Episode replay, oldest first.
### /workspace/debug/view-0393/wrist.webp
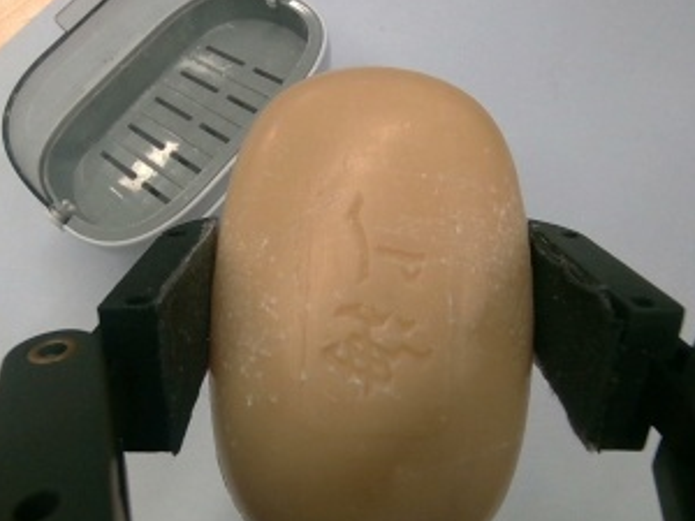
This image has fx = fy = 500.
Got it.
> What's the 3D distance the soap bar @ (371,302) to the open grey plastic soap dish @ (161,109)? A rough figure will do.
172 mm
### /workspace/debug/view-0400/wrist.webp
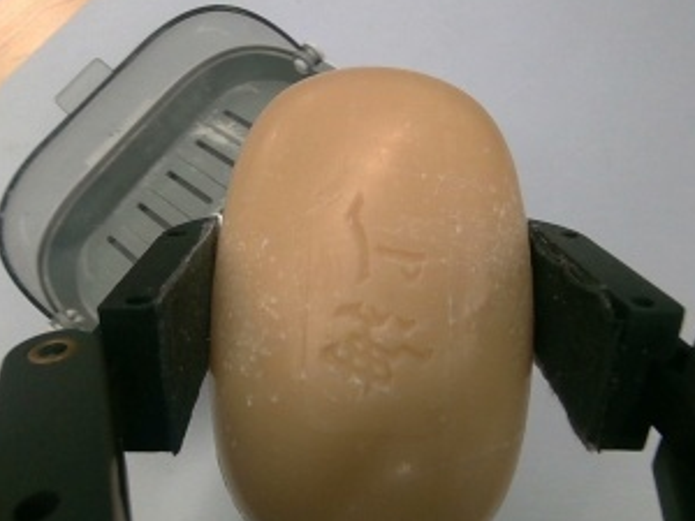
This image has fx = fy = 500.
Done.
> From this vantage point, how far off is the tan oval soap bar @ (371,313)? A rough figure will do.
82 mm
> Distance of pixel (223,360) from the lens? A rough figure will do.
89 mm
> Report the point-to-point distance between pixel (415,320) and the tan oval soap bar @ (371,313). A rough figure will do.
7 mm
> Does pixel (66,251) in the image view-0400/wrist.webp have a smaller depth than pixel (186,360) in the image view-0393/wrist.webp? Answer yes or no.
no
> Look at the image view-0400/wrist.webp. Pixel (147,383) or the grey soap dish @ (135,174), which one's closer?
pixel (147,383)
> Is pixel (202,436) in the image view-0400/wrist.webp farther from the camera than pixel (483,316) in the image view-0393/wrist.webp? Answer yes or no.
yes
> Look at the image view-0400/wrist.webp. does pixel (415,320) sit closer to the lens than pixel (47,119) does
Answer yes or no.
yes
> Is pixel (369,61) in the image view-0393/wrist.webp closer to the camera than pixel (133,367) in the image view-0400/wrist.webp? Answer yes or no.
no
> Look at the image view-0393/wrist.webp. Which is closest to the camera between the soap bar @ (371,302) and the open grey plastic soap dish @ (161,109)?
the soap bar
